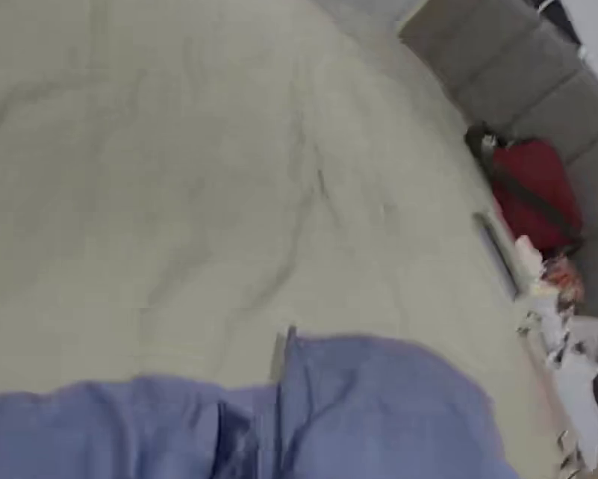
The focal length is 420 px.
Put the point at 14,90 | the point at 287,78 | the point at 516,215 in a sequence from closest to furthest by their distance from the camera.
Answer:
the point at 14,90
the point at 287,78
the point at 516,215

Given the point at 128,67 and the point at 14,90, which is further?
the point at 128,67

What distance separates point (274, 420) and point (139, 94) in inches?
10.19

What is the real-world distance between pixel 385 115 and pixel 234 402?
0.551 meters

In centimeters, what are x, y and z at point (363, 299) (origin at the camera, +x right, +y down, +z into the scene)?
(5.3, 4.7, 34.1)

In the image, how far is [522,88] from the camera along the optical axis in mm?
910

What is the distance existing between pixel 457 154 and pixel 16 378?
82.4cm

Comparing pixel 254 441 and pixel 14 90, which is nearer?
pixel 254 441

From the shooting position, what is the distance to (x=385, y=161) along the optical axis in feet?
1.763

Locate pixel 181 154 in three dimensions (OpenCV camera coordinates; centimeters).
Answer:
(-8.3, -6.3, 29.8)

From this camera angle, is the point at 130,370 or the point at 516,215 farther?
the point at 516,215

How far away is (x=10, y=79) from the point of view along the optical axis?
0.778 feet

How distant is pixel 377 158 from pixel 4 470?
0.494m

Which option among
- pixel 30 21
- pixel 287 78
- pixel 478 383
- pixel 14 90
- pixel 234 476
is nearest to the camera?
pixel 234 476

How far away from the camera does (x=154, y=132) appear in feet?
0.966

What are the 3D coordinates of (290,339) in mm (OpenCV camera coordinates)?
(-5, 62, 262)

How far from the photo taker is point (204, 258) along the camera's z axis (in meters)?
0.256

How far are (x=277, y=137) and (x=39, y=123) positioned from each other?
0.218m

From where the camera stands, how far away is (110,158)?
254mm

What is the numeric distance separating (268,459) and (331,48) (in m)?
0.679

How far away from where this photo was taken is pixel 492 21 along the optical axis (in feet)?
3.191

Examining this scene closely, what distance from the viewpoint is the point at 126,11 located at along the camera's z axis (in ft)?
1.247

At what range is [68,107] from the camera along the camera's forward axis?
25.5cm
